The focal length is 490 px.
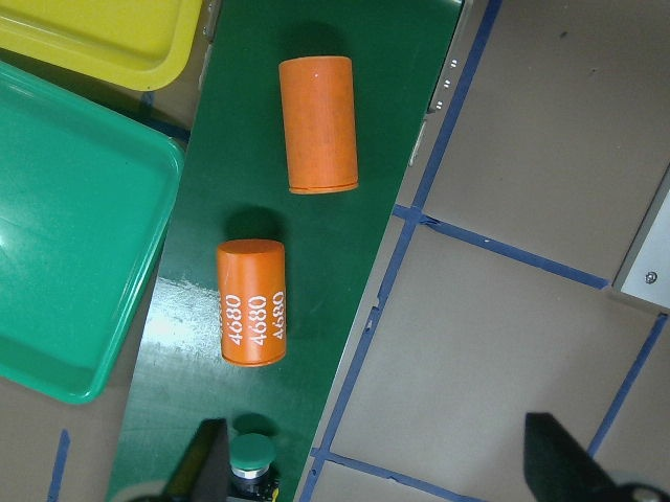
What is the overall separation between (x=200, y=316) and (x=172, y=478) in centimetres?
25.7

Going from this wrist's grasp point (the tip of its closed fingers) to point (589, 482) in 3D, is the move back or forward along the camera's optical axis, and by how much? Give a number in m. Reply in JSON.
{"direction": "back", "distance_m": 0.051}

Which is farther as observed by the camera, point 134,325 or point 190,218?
point 134,325

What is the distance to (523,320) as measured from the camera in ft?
1.44

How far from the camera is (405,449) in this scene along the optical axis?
0.47 metres

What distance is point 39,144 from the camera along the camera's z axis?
15.63 inches

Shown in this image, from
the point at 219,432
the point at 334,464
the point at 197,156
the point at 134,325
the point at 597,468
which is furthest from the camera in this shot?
the point at 334,464

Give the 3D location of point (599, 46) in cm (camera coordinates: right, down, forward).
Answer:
(21.0, -16.4, 38.8)

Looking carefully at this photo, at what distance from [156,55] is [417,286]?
28.6cm

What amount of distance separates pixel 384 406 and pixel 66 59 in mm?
390

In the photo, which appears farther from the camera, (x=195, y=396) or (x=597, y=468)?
(x=195, y=396)

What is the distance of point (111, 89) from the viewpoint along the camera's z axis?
1.285ft

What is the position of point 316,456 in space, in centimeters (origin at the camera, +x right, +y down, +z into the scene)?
(-2.0, 19.8, 46.8)

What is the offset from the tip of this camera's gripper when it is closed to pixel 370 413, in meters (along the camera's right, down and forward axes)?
(0.019, 0.096, 0.298)

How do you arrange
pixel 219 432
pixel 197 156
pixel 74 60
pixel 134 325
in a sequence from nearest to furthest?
pixel 219 432 → pixel 197 156 → pixel 74 60 → pixel 134 325

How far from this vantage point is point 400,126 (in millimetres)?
330

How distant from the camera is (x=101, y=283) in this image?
426 millimetres

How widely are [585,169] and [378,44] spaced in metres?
0.21

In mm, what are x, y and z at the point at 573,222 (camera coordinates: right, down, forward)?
(204, -25, 420)

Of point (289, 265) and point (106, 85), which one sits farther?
point (106, 85)

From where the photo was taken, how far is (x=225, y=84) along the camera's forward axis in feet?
1.07

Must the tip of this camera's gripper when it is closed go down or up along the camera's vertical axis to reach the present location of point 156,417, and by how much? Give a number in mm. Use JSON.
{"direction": "down", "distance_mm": 73}

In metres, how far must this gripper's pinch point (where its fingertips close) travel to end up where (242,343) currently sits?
0.18

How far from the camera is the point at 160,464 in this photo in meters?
0.39

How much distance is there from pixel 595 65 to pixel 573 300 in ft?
0.66

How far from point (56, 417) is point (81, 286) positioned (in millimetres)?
136

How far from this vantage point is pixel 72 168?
40.2cm
